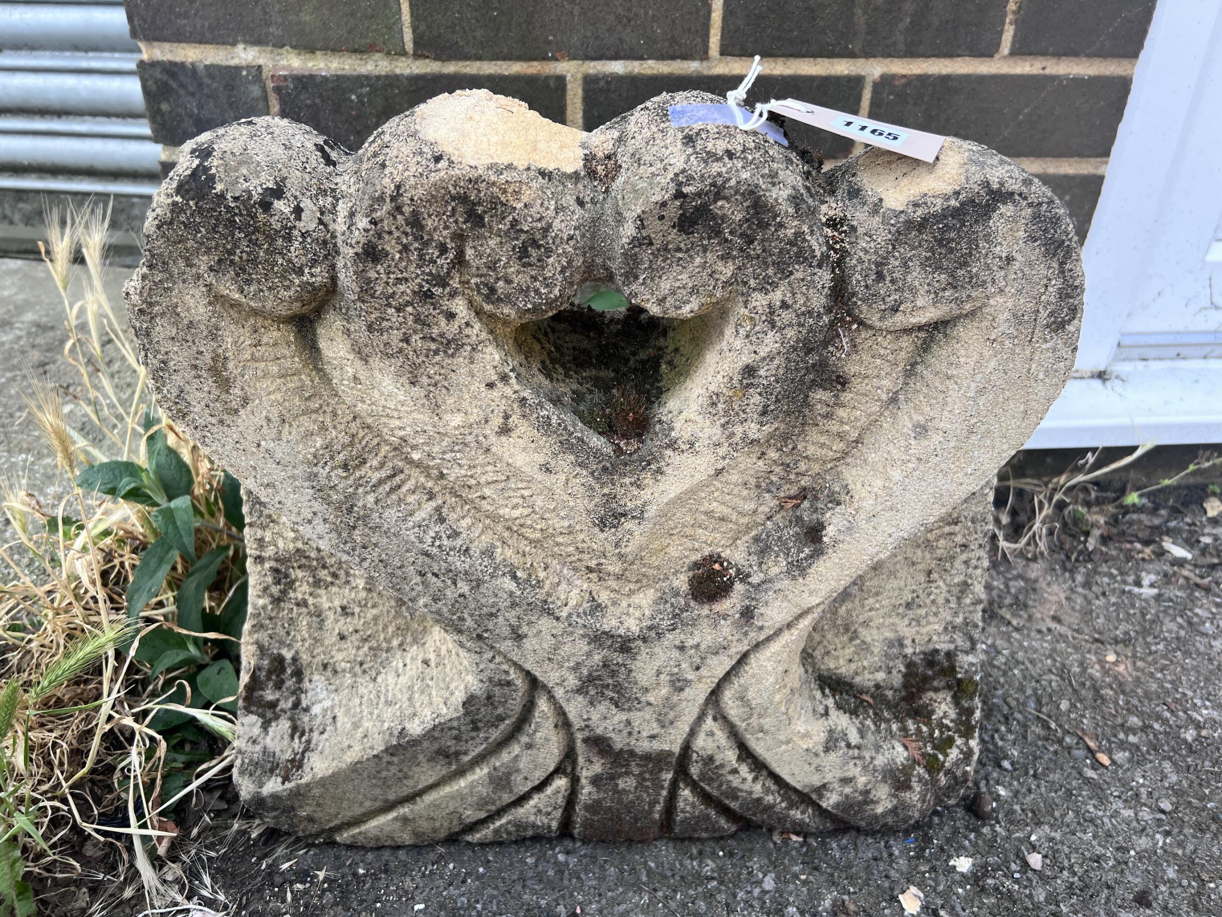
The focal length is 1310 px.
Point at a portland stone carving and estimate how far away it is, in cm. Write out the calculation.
Position in the image: (605, 466)
Opposite edges: (165, 407), (986, 488)
Size in pixels = sqrt((986 - 165)^2 + (488 - 407)^2) = 825 px
Actual size ≈ 49.1 cm
Distance from the camera = focal length * actual size / size in pixels = 1310 * 49.1 / 825 = 78.0 cm
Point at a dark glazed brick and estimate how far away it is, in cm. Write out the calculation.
Position in the image: (394, 98)
Opposite edges: (281, 103), (562, 88)
Size in pixels = sqrt((562 - 281)^2 + (103 - 88)^2) = 281 px
Actual size ≈ 21.5 cm
Distance from the camera = focal length * actual size / size in pixels = 1310 * 21.5 / 281 = 100.2 cm
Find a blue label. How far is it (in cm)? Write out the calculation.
Position in the image: (720, 119)
Opposite edges: (670, 109), (783, 135)
Size in pixels = sqrt((783 - 670)^2 + (135 - 109)^2) = 116 px
Actual size ≈ 6.3 cm
Distance from the camera = focal length * actual size / size in pixels = 1310 * 6.3 / 116 = 71.1 cm
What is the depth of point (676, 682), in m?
0.837
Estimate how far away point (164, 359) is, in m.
0.750
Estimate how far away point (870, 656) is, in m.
0.917
